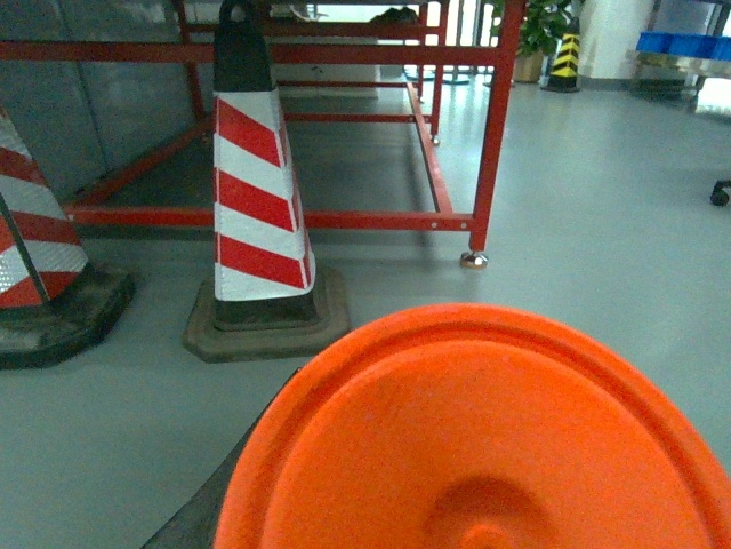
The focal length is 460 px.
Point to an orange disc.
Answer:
(480, 434)

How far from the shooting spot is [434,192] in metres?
1.47

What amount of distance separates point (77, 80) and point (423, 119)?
5.066ft

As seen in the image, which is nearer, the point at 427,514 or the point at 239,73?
the point at 427,514

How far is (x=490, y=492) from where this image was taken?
0.11m

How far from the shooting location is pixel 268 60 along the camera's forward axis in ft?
2.72

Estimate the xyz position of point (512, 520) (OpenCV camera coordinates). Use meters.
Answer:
(0.033, 0.056, 0.108)

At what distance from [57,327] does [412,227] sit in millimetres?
867

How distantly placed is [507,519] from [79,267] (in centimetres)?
119.4

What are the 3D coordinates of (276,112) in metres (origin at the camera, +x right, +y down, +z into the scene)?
(-0.181, -0.323, 0.863)

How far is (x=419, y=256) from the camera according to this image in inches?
54.29

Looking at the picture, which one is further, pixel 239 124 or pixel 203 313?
pixel 203 313

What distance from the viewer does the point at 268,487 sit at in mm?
108

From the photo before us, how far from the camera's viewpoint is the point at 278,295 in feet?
3.23

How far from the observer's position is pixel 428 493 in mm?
115

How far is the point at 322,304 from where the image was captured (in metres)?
1.08

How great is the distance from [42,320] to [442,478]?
1.10 metres

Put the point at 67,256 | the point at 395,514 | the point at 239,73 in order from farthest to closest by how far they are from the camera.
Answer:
1. the point at 67,256
2. the point at 239,73
3. the point at 395,514
